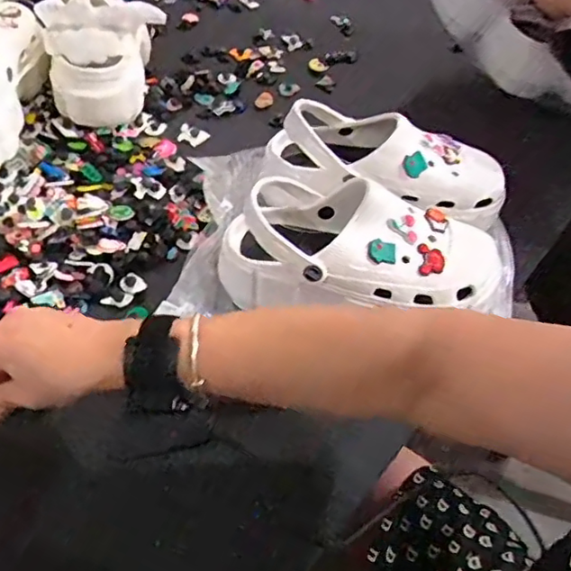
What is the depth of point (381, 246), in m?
0.483
